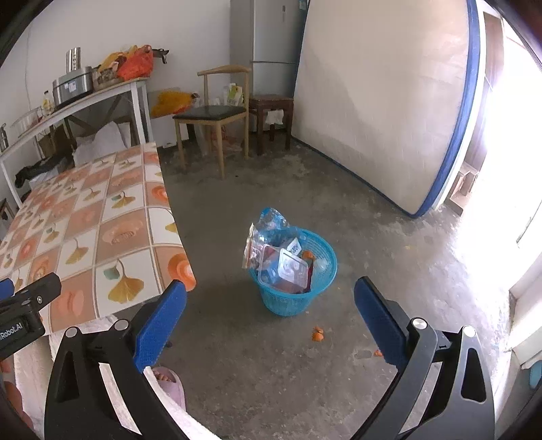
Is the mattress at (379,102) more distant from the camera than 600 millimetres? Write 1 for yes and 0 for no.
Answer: 1
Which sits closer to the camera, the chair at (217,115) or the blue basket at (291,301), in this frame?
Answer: The blue basket.
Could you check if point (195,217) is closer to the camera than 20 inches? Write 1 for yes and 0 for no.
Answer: 0
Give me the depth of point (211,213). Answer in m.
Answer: Roughly 1.06 metres.
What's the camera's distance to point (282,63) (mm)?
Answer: Roughly 1563 millimetres.
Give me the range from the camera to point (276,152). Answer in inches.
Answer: Roughly 65 inches.
